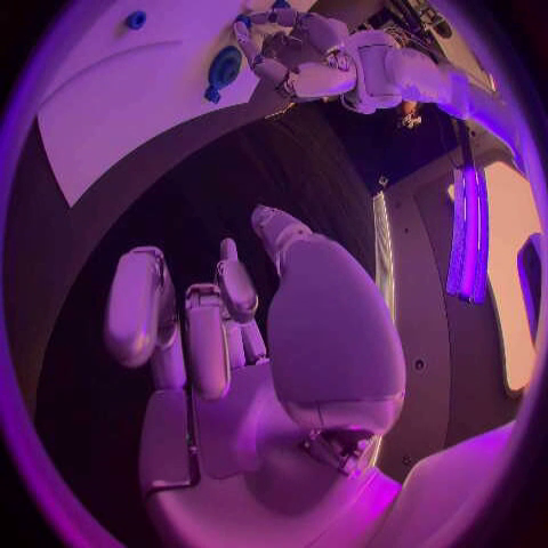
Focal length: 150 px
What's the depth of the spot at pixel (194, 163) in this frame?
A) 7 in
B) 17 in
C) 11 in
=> C
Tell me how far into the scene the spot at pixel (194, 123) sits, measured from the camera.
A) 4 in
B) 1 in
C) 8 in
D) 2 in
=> C
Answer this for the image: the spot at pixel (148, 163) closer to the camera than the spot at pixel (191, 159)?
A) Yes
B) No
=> A
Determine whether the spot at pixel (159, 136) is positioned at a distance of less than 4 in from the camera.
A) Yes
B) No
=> B
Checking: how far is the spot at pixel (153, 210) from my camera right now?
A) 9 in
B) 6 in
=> A
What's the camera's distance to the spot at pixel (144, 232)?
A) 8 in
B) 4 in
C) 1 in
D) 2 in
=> A
